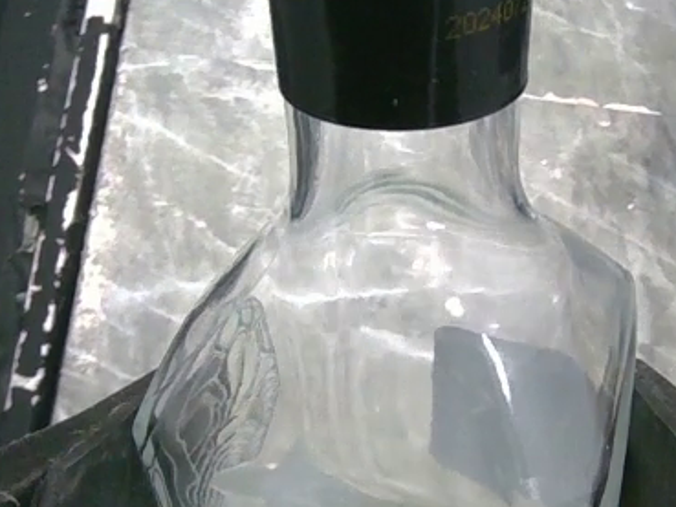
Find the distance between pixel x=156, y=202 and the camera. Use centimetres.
I'd say 30.3 cm.

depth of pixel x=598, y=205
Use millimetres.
Roughly 308 mm.

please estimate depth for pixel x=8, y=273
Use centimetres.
That's 29.3 cm.

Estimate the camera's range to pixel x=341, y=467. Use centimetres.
It's about 9.7 cm away.

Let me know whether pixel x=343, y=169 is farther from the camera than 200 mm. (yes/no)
No.

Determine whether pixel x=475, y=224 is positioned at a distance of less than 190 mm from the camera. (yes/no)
Yes.

